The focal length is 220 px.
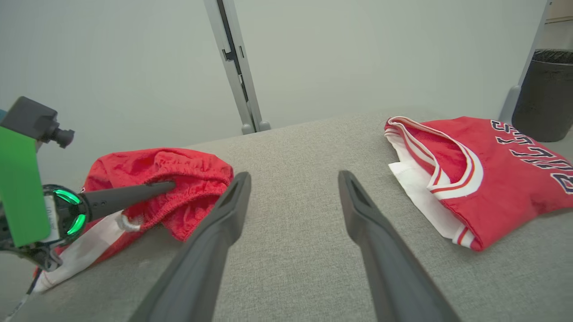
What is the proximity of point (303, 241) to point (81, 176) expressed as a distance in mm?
501

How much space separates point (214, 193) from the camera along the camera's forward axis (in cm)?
26.6

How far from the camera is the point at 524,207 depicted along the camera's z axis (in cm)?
20.2

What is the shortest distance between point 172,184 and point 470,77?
102.0cm

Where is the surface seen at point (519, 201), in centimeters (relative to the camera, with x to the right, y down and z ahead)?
(23.1, 4.1, 20.7)

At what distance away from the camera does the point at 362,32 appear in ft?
2.31

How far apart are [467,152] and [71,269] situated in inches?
19.40

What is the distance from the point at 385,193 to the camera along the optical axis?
0.897 feet

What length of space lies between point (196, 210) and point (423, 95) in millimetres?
894

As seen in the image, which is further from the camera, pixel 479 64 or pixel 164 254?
pixel 479 64

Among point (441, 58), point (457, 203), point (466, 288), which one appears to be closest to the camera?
point (466, 288)

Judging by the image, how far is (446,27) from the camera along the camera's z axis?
27.31 inches

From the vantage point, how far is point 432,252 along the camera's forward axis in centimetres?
21.0

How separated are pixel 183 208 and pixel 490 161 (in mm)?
369

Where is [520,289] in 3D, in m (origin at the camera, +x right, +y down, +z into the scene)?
(0.200, 0.111, 0.174)

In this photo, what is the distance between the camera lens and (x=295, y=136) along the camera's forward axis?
1.439ft

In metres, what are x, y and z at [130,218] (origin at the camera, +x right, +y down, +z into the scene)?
(-0.183, 0.070, 0.255)

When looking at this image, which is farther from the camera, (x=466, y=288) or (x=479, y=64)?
(x=479, y=64)

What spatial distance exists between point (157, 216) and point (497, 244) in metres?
0.36

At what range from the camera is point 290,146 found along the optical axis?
40.2 centimetres

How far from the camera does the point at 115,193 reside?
8.39 inches

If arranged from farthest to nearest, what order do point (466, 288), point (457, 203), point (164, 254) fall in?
point (164, 254), point (457, 203), point (466, 288)

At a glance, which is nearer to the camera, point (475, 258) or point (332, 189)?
point (475, 258)
